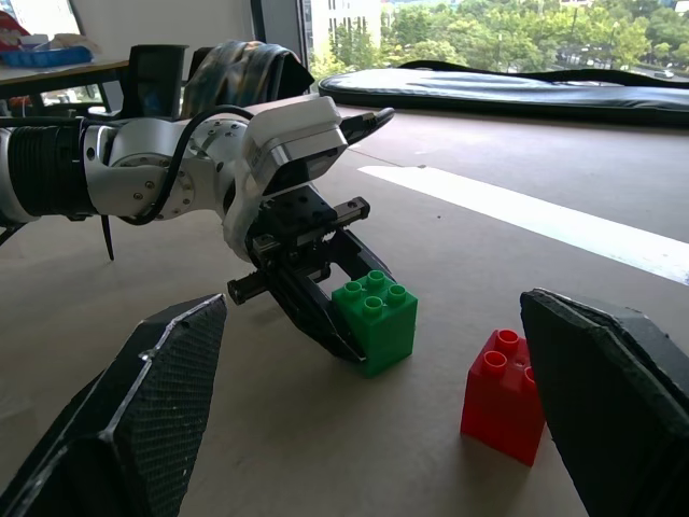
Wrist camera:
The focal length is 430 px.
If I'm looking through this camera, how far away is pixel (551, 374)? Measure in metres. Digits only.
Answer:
0.085
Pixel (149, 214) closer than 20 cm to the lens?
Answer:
nope
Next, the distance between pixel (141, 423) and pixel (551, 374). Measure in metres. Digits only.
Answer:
0.075
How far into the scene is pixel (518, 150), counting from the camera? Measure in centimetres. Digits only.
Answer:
49.2
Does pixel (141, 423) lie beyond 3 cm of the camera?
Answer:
yep
